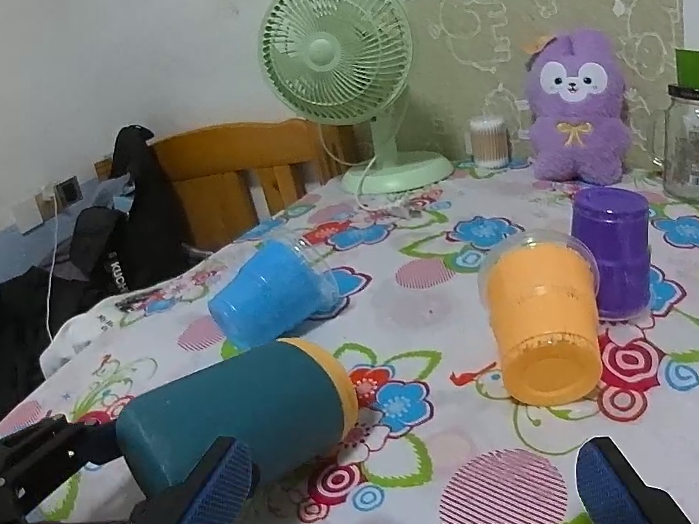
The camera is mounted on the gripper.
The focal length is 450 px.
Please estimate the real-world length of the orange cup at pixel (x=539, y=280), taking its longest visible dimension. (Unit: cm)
10 cm
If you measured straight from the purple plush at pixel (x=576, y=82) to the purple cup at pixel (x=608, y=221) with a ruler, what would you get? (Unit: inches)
14 in
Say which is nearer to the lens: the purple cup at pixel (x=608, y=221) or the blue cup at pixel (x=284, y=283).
The purple cup
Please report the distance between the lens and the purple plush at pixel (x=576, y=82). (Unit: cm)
49 cm
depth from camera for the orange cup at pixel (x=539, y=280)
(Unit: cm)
23 cm
